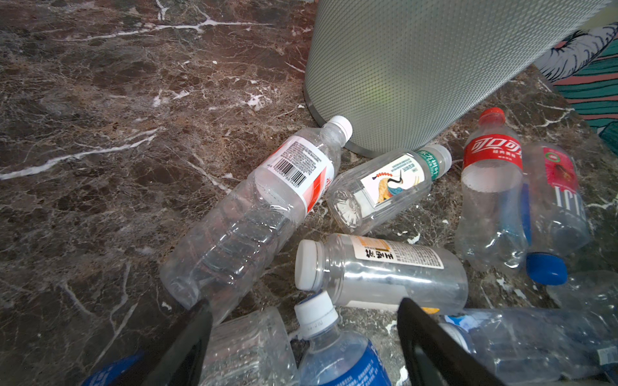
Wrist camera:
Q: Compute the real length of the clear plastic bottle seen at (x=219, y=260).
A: 22.2 cm
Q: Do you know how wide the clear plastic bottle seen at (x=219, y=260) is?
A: 6.0 cm
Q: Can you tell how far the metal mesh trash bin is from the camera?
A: 19.8 cm
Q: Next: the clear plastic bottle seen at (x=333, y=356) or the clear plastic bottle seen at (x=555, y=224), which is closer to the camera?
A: The clear plastic bottle seen at (x=333, y=356)
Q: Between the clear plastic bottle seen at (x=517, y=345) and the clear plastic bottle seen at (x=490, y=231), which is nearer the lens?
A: The clear plastic bottle seen at (x=517, y=345)
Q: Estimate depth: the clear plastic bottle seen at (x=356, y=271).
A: 17.6 cm
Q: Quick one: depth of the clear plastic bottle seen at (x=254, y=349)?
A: 13.9 cm
